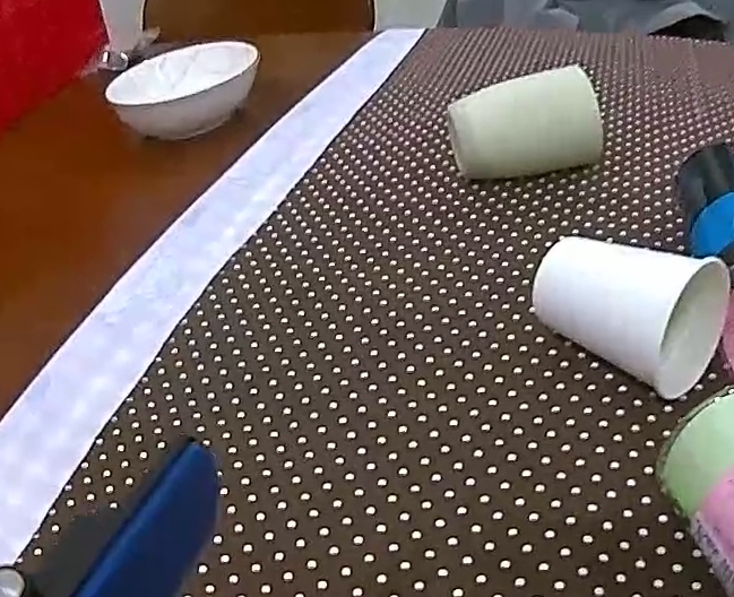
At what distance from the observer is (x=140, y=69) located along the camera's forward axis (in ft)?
2.414

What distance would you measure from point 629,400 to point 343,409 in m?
0.148

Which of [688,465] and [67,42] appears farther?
[67,42]

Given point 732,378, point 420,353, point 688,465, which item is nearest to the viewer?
point 688,465

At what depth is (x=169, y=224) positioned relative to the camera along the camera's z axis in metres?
0.545

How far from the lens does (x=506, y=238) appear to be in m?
0.461

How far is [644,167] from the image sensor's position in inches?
20.12

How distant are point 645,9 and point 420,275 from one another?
0.732m

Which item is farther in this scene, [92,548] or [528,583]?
[528,583]

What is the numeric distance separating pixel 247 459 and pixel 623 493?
0.183 meters

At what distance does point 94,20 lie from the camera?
3.080ft

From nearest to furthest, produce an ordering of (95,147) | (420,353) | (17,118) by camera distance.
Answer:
(420,353), (95,147), (17,118)

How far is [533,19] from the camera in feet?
3.172

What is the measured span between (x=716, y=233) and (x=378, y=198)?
0.851 ft

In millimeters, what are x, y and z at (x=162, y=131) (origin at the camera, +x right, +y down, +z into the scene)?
(-209, -161, 664)

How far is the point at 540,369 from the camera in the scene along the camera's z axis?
364 millimetres

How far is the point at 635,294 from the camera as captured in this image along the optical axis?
0.310 metres

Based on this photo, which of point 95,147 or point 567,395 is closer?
point 567,395

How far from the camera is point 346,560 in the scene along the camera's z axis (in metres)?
0.290

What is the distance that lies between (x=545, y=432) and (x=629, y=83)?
0.456 m

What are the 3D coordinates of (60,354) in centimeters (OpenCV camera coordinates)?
(-20.6, 4.0, 43.2)

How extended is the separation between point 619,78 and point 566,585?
0.553 m

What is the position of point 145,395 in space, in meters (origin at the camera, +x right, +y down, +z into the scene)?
(-0.131, 0.057, 0.392)
